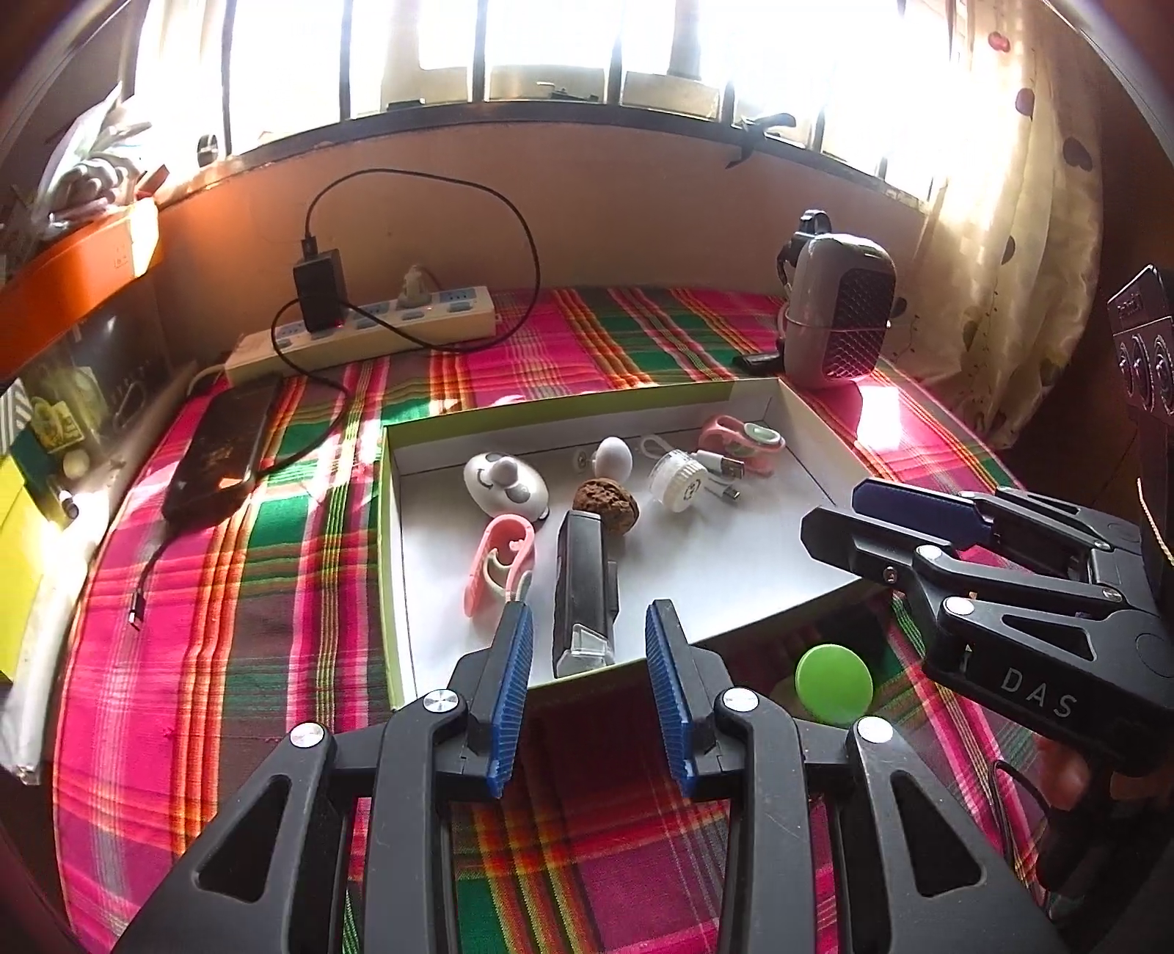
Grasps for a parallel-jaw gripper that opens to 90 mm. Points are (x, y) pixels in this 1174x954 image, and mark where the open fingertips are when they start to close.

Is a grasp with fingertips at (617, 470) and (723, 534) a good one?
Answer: Yes

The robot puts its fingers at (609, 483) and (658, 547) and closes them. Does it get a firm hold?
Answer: No

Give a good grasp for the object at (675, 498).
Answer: [[643, 476], [701, 520]]

